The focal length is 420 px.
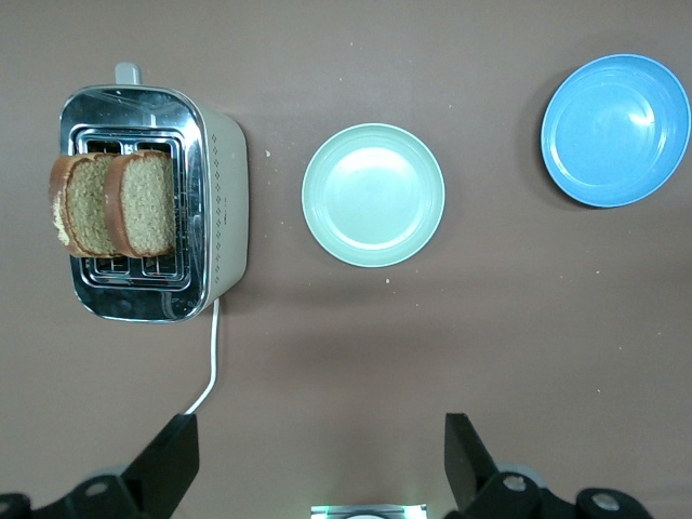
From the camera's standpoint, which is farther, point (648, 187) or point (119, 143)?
point (648, 187)

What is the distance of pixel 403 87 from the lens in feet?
1.90

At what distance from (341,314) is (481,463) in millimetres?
530

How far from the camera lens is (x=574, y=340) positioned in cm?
64.1

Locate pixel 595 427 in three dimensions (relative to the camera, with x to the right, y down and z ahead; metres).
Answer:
(0.396, 0.264, 0.669)

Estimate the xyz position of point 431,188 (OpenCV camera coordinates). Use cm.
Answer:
(11.5, -10.6, 58.7)

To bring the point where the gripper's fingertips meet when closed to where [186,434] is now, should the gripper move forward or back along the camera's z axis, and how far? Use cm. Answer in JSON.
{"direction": "back", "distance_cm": 2.4}

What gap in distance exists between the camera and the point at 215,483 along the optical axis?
704mm

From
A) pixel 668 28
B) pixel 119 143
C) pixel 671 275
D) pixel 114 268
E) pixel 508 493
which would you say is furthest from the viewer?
pixel 671 275

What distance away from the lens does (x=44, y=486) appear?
712 millimetres

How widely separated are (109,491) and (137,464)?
0.01m

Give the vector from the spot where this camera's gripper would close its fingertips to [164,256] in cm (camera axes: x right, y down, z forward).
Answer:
(-19.0, -7.0, 28.9)

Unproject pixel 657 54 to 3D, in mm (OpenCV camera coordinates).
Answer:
(416, -283, 562)

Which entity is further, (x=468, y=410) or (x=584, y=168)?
(x=468, y=410)

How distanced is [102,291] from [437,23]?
53.8 centimetres

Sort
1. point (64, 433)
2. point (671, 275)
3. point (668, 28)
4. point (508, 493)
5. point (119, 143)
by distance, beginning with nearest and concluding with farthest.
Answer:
1. point (508, 493)
2. point (119, 143)
3. point (668, 28)
4. point (671, 275)
5. point (64, 433)

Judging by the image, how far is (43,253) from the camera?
2.086 feet

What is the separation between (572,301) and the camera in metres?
0.63

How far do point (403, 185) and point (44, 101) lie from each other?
1.727ft

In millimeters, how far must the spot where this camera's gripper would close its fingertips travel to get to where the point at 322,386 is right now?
519

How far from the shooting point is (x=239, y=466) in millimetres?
697

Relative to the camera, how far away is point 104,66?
0.58 metres

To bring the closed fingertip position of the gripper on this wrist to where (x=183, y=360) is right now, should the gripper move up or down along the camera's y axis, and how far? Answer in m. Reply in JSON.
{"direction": "down", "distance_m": 0.091}

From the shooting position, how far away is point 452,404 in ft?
2.19

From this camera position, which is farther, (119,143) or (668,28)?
(668,28)

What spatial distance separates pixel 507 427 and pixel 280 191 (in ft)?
1.69

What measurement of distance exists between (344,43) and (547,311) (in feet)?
1.60
